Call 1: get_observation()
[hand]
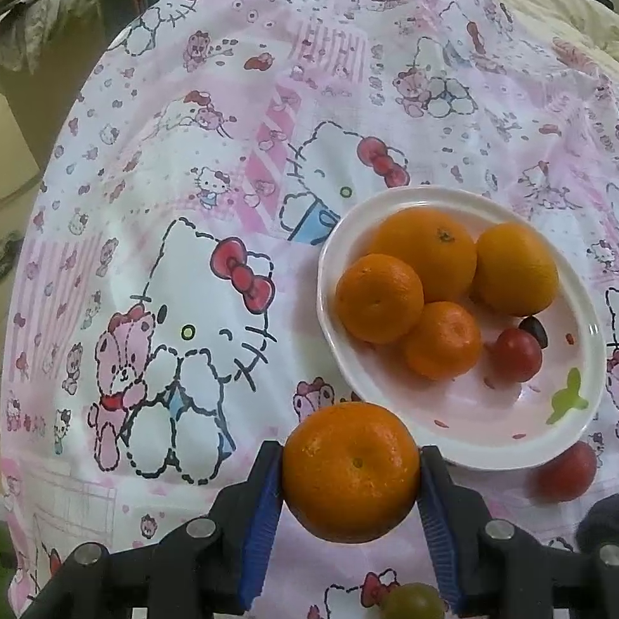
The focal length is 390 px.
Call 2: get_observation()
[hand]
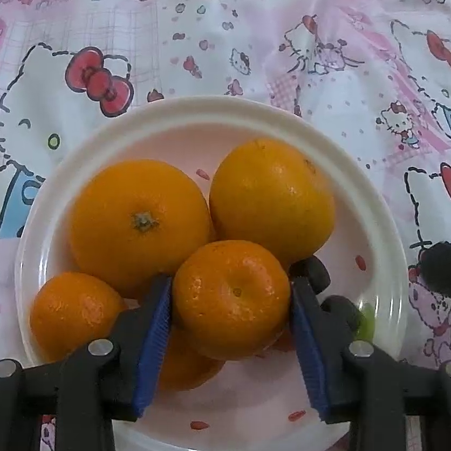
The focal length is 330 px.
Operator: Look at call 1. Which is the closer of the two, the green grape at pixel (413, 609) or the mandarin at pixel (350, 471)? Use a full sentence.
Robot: Between the mandarin at pixel (350, 471) and the green grape at pixel (413, 609), the nearer to the camera turns out to be the mandarin.
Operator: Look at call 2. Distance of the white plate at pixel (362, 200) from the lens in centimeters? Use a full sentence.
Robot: The picture puts the white plate at pixel (362, 200) at a depth of 18.2 cm.
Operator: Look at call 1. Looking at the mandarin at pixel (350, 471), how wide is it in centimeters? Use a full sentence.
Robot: The span of the mandarin at pixel (350, 471) from edge to edge is 3.9 cm.
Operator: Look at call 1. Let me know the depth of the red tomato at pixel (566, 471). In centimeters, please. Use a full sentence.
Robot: The red tomato at pixel (566, 471) has a depth from the camera of 19.0 cm.
